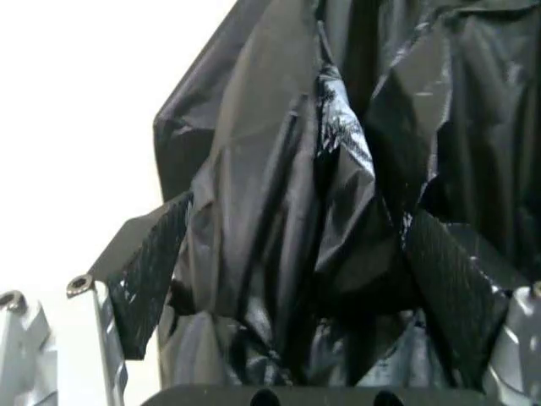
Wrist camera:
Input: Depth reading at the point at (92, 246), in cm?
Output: 20.8 cm
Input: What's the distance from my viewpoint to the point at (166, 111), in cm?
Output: 18.6 cm
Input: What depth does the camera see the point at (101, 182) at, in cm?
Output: 19.5 cm
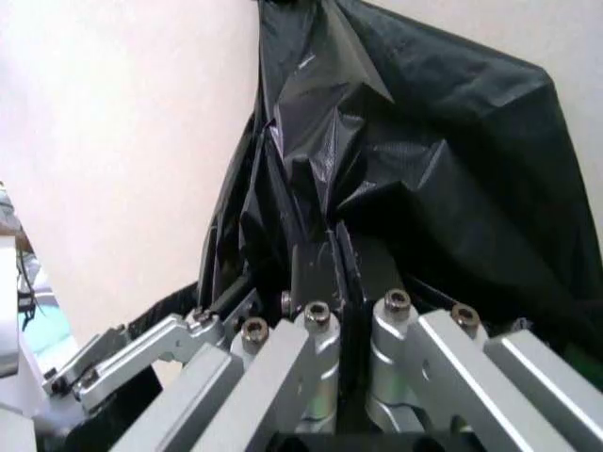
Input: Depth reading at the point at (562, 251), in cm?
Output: 20.2 cm
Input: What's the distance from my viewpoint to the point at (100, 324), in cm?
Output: 48.1 cm
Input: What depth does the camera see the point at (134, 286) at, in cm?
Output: 42.9 cm
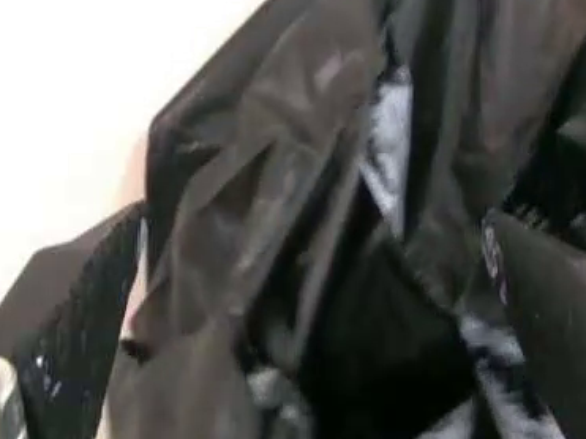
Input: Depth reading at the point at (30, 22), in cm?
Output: 22.0 cm
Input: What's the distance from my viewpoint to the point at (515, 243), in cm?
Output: 12.3 cm
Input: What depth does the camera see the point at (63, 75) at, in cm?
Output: 23.0 cm
